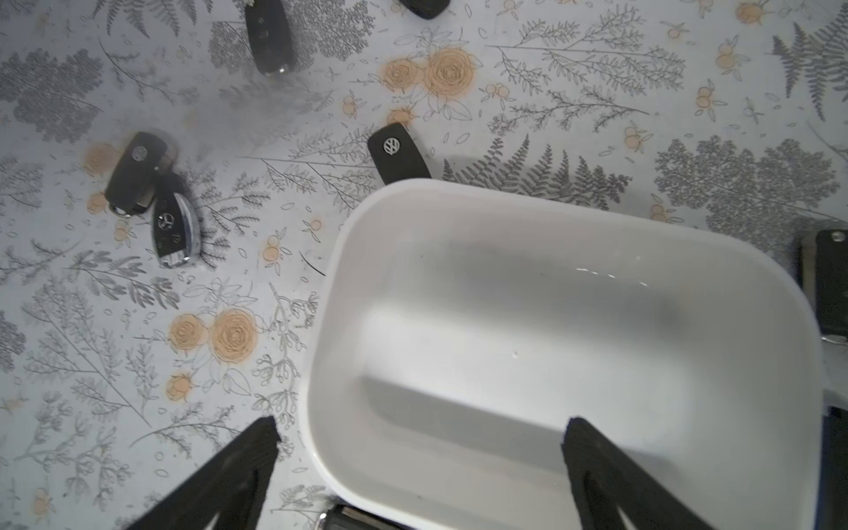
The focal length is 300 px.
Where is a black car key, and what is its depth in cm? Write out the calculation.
Position in the image: (399, 160)
Edges: (376, 167), (416, 148)
Span in the image = sqrt((416 - 376)^2 + (167 - 148)^2) = 44 px
True span: about 3.3 cm
Depth = focal length * true span / span in the image = 300 * 3.3 / 44 = 22.5 cm
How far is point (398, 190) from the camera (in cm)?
16.9
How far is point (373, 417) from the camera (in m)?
0.214
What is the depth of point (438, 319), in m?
0.216
